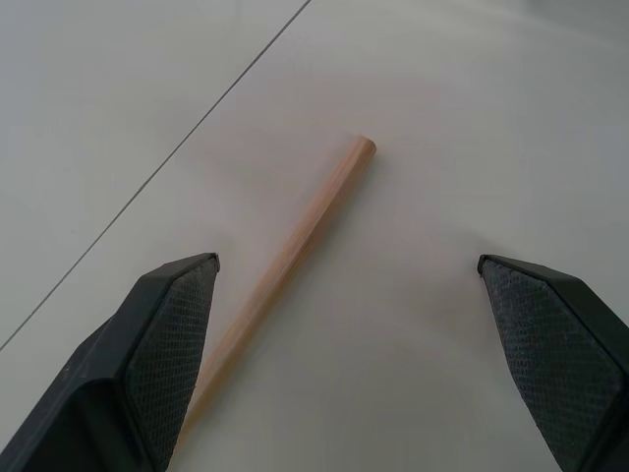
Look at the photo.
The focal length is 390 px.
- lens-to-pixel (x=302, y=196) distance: 12 centimetres.
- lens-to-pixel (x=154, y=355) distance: 6 centimetres.
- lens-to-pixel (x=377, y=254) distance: 11 centimetres.
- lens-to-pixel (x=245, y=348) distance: 11 centimetres.
